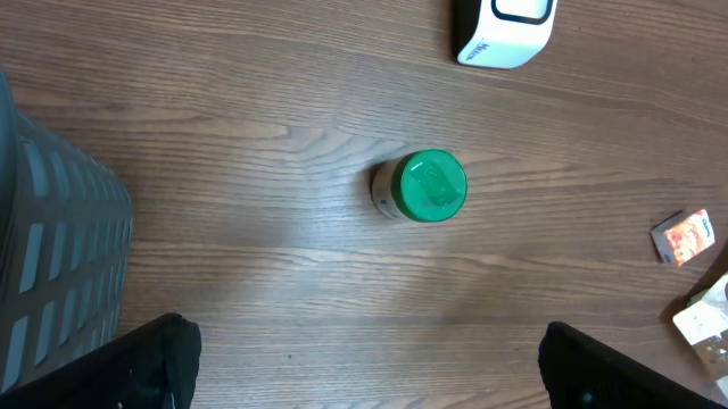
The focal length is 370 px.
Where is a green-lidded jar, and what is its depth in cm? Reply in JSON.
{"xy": [421, 181], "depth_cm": 32.1}
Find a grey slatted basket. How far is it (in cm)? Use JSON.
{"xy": [66, 210], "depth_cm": 17.4}
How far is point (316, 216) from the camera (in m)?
0.382
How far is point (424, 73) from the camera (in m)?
0.417
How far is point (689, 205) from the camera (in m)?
0.532
